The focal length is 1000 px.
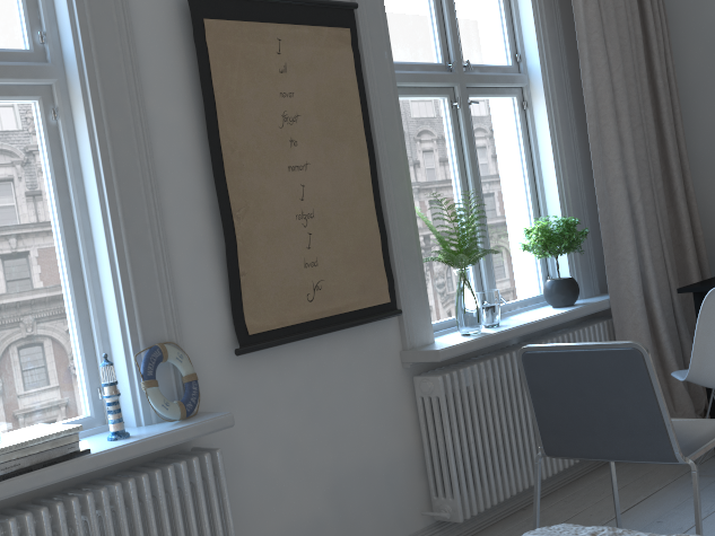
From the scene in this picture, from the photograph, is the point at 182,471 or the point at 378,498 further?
the point at 378,498

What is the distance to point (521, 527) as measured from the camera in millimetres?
3818

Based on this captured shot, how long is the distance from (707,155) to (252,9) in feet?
8.99

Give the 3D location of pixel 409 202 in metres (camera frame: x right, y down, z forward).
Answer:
(0.19, -0.24, 3.76)

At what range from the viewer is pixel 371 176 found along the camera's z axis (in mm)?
3594

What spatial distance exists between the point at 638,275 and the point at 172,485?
8.38 feet

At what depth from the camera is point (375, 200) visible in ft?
11.8

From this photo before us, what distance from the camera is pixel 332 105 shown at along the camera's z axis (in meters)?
3.47

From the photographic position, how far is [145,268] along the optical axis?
287 centimetres

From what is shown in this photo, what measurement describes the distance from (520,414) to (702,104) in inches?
79.7

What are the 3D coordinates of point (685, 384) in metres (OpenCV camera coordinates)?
(1.52, 0.54, 4.68)

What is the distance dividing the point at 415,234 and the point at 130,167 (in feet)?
4.14

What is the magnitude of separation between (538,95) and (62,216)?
2496 mm

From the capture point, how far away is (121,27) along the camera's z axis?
2.89 metres

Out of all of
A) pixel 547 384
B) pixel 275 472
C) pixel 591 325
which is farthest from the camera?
pixel 591 325

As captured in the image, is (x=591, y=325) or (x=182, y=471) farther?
(x=591, y=325)

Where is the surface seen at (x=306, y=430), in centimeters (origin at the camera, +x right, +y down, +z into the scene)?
(-17, 54, 330)

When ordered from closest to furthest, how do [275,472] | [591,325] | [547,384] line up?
1. [547,384]
2. [275,472]
3. [591,325]

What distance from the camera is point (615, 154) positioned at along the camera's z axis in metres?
4.47

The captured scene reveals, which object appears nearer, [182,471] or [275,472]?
[182,471]

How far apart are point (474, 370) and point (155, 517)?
1.48 metres

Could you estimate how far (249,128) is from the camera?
318 centimetres

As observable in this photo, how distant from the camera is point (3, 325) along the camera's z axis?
106 inches
